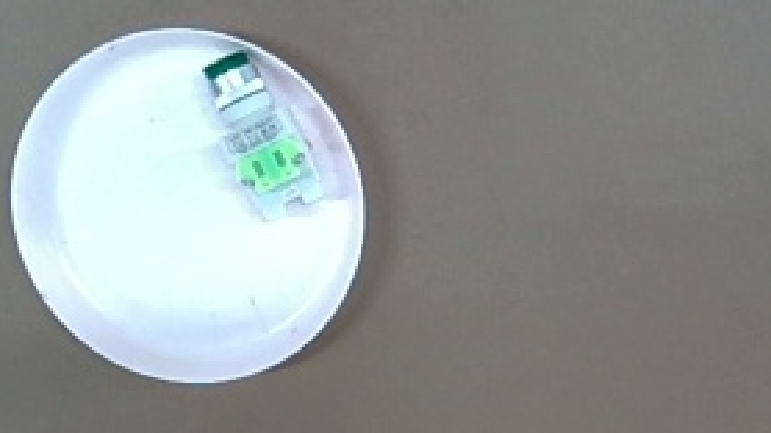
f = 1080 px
Prompt: Planning a pinch grasp: is the plate at x=153, y=253 narrower than the 4 in finger gap? Format: JSON
Response: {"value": false}

